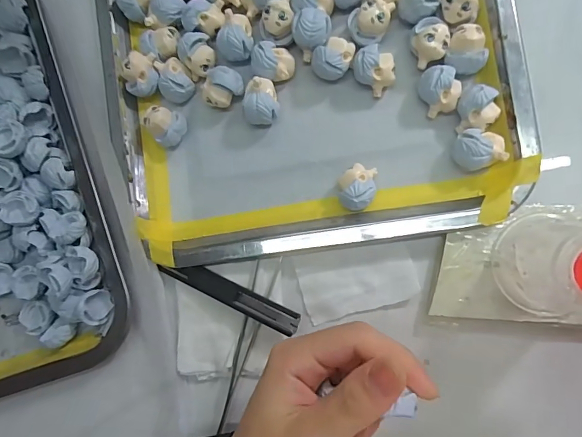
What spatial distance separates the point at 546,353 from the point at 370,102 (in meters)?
0.185

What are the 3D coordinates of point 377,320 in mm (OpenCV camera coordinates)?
(55, 65, 265)

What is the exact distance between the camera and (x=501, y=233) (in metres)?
0.246

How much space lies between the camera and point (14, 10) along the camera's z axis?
0.294 meters

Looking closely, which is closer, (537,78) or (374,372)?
(374,372)

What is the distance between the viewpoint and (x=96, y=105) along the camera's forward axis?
11.24 inches

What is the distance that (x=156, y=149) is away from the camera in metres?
0.292

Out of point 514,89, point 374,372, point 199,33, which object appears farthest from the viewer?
point 199,33

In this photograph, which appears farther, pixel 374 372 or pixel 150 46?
pixel 150 46

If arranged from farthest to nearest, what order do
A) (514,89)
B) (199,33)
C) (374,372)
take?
(199,33) → (514,89) → (374,372)

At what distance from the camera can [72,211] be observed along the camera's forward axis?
28.1 centimetres

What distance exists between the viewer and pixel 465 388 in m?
0.252

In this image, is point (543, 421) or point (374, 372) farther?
point (543, 421)

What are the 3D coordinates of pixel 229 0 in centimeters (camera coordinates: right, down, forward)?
(-4.1, -14.4, 27.3)

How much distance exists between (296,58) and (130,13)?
0.121 m

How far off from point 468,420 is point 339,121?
202mm

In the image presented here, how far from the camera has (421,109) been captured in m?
0.262

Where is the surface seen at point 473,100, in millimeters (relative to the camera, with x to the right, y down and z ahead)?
(106, -69, 240)

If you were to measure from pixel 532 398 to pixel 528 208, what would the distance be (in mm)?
112

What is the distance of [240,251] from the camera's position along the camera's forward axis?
0.264m

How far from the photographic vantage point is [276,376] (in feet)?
0.633

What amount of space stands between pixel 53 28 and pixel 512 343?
37.2 centimetres

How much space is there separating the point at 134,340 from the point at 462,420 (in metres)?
0.217
